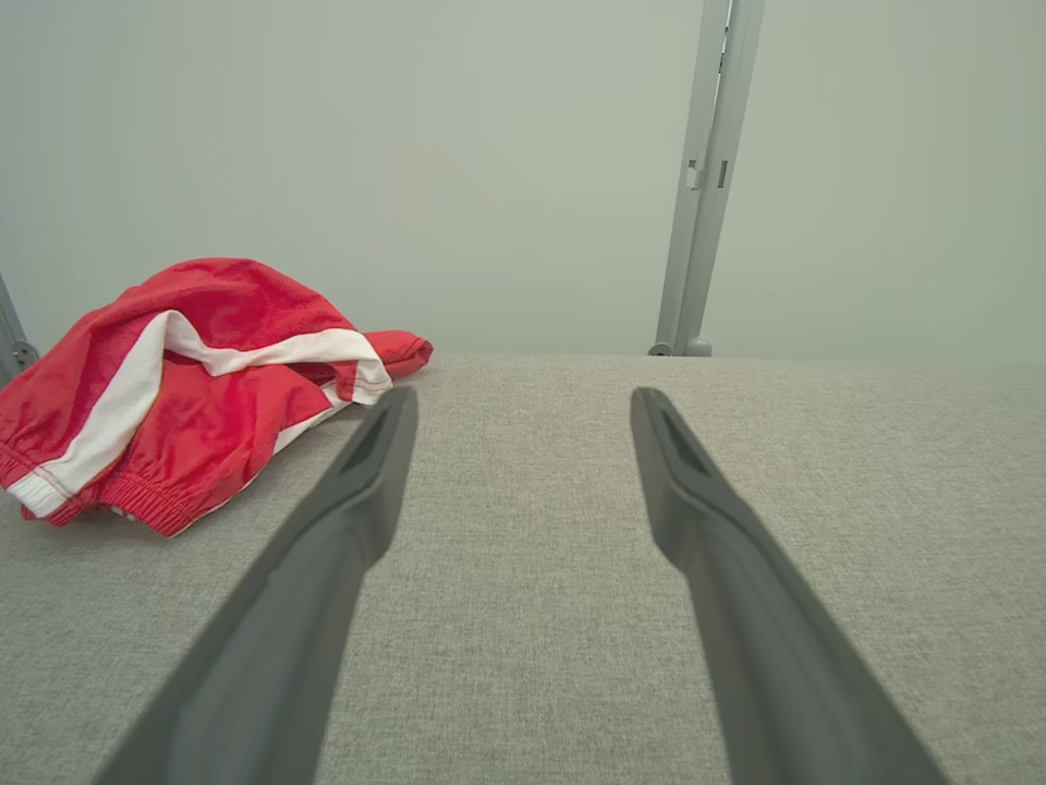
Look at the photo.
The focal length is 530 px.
width of the garment in scene: 12.9 centimetres
the garment span: 19.8 centimetres
